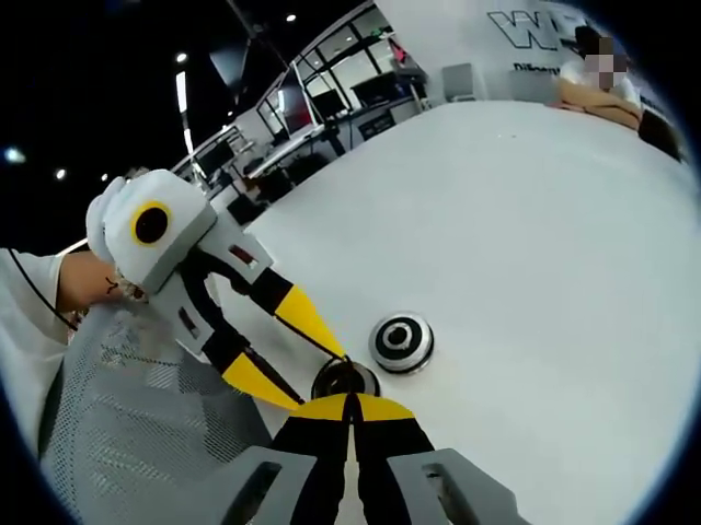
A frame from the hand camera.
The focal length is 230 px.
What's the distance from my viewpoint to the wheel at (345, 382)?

Roughly 13.8 cm

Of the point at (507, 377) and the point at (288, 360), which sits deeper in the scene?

The point at (288, 360)

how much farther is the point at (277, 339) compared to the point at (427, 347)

Roughly 8.4 cm

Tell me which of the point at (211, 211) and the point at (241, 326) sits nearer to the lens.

The point at (211, 211)

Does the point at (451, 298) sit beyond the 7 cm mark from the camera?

Yes

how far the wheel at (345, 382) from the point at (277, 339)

Roughly 10.8 cm

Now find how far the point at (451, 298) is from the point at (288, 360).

Roughly 14.9 cm

